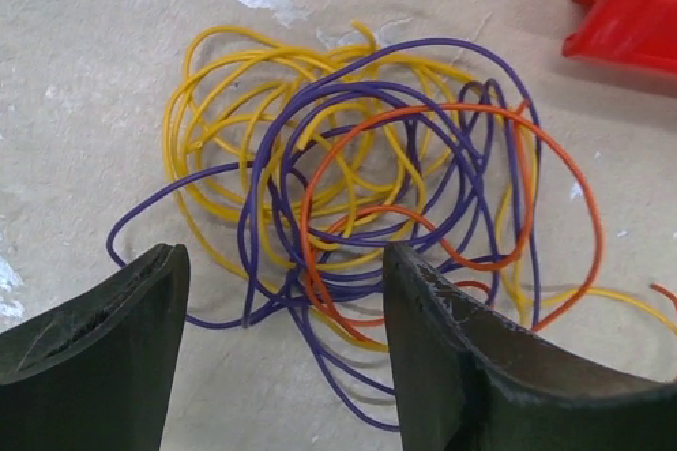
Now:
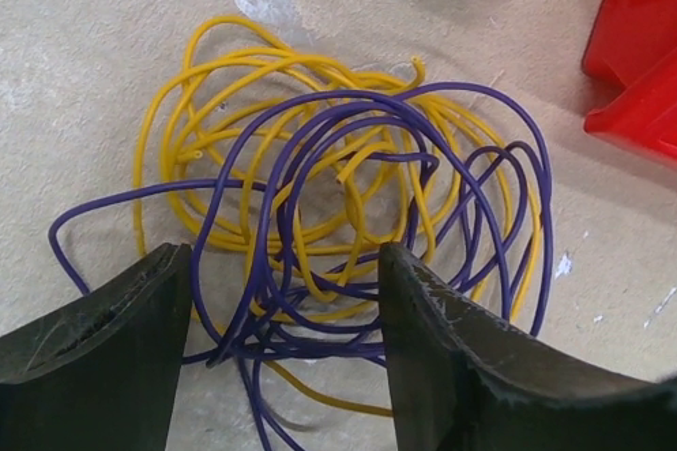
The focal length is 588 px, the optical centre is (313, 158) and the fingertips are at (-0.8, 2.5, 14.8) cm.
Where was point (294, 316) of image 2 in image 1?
[320, 274]
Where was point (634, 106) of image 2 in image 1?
[599, 27]
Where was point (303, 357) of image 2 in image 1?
[345, 301]
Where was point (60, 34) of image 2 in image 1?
[97, 47]
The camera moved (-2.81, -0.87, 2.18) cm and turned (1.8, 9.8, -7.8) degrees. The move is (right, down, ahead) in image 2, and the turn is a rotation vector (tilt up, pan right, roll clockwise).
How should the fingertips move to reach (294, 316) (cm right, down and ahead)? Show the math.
Match in image 1: (320, 274)
Lens distortion: small
Without the rotation = (320, 274) rotated by (-1.8, -9.8, 7.8) degrees = (201, 288)
Parallax in x = 201 - 294 = -93 px
Pixels from centre = 201 - 313 = -112 px
Depth = (focal length * move right - pixels from centre * move ahead) / parallax = (588 * (-2.81) - (-112) * 2.18) / (-93) = (-1652.28 - (-244.16)) / (-93) = -1408.12 / (-93) = 15.1 cm
Right of the camera = (x - centre x) * depth / focal length = (294 - 313) * 15.1 / 588 = -0.5 cm
Down from the camera = (y - centre y) * depth / focal length = (316 - 158) * 15.1 / 588 = 4.1 cm
From the fingertips = (right, down, depth) - fingertips = (-0.5, 4.1, 15.1) - (-0.8, 2.5, 14.8) = (0.3, 1.6, 0.3) cm
Is that point where the fingertips would close? maybe
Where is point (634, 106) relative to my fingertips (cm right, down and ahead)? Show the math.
Match in image 1: (599, 27)
Lens distortion: small
Without the rotation = (599, 27) rotated by (-1.8, -9.8, 7.8) degrees = (495, 85)
Parallax in x = 495 - 634 = -139 px
Pixels from centre = 495 - 313 = 182 px
Depth = (focal length * move right - pixels from centre * move ahead) / parallax = (588 * (-2.81) - 182 * 2.18) / (-139) = (-1652.28 - 396.76) / (-139) = -2049.04 / (-139) = 14.7 cm
Right of the camera = (x - centre x) * depth / focal length = (634 - 313) * 14.7 / 588 = 8.0 cm
Down from the camera = (y - centre y) * depth / focal length = (106 - 158) * 14.7 / 588 = -1.3 cm
From the fingertips = (right, down, depth) - fingertips = (8.0, -1.3, 14.7) - (-0.8, 2.5, 14.8) = (8.8, -3.8, -0.1) cm
Is that point where the fingertips would close? no
